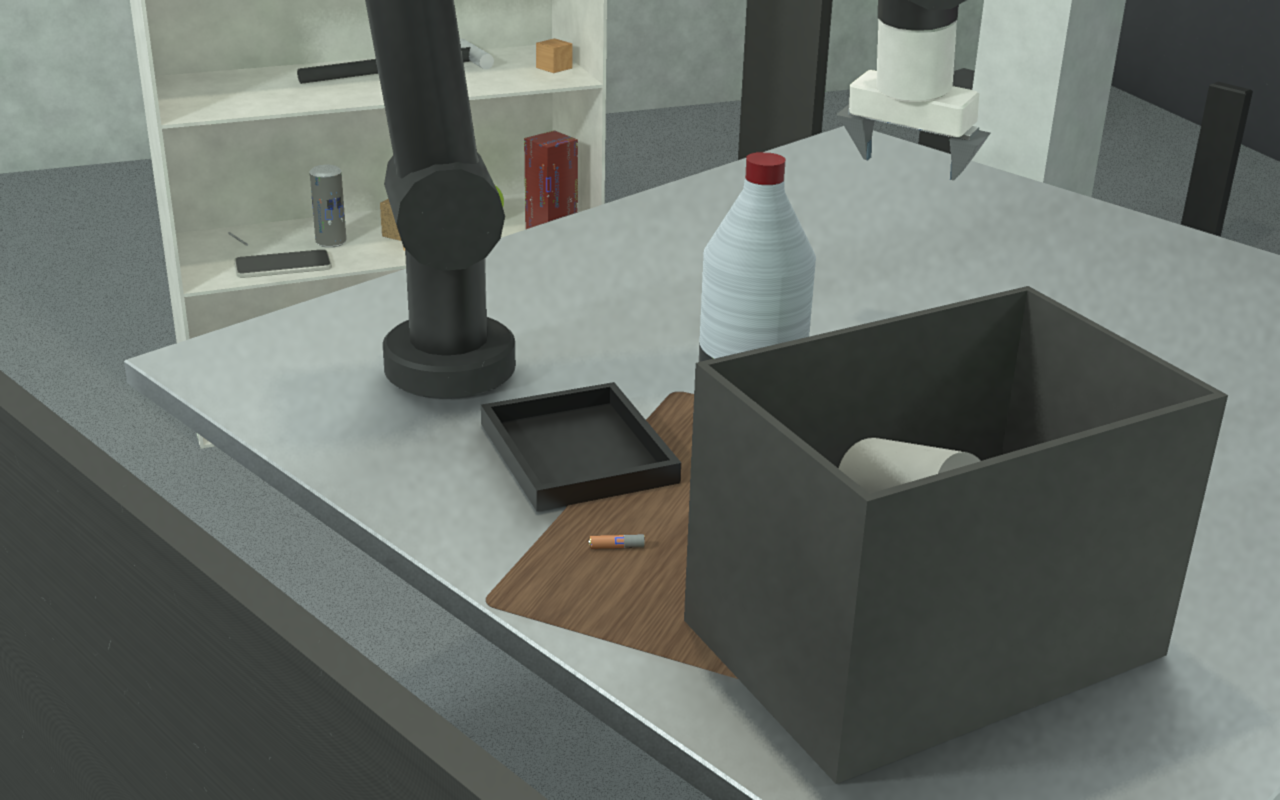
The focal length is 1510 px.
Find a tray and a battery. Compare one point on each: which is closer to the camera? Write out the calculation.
Tray: at (579, 446), depth ≈ 137.2 cm
Battery: at (617, 541), depth ≈ 122.8 cm
Compare the depths: 122.8 < 137.2
Answer: battery
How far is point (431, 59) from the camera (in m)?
1.319
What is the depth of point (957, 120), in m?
1.446
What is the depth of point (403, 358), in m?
1.450
